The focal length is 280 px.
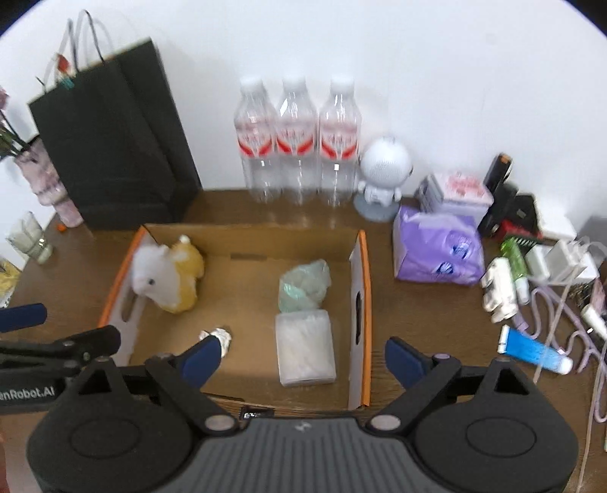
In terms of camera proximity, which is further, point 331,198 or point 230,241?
point 331,198

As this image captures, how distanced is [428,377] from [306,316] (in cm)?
24.9

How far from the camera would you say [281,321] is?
32.2cm

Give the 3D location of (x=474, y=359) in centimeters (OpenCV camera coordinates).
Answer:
(23.4, 11.8, 32.3)

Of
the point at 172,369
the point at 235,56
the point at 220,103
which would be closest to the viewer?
the point at 172,369

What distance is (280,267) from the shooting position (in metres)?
0.408

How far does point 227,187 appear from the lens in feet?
1.715

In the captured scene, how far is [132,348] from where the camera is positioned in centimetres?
33.8

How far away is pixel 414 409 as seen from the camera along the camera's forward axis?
6.0cm

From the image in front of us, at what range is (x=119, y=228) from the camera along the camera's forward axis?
1.532 ft

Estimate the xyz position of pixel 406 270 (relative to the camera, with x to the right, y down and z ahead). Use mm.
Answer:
(141, -3, 371)

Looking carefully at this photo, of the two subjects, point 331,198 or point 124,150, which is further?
point 331,198

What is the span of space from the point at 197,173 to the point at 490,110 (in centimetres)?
53.8

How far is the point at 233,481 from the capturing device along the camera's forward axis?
0.127 feet

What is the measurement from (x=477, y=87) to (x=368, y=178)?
0.783 ft

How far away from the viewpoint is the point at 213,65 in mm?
317

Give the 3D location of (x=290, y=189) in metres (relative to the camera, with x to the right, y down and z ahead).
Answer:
(-0.023, -0.144, 0.467)

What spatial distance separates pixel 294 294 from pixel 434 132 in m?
0.339

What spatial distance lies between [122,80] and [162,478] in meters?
0.403

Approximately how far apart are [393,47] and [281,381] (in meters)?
0.448

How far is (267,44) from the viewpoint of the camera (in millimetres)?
290

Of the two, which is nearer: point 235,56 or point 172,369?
point 172,369

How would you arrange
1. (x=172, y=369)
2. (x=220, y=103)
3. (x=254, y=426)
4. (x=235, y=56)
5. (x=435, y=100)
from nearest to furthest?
1. (x=254, y=426)
2. (x=172, y=369)
3. (x=235, y=56)
4. (x=435, y=100)
5. (x=220, y=103)
